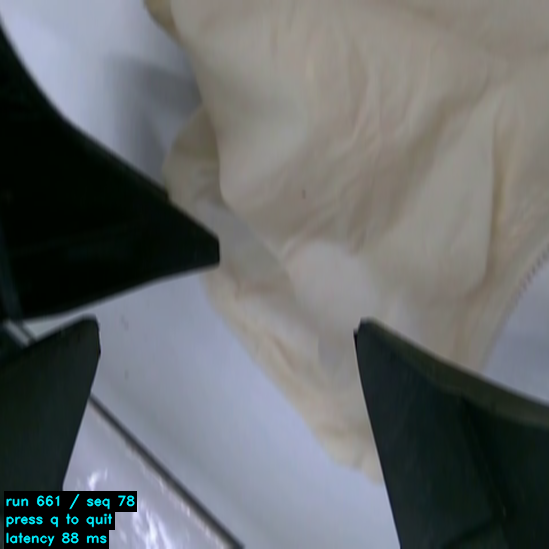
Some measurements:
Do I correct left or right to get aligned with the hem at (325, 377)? Right
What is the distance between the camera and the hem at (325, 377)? 22.9 cm
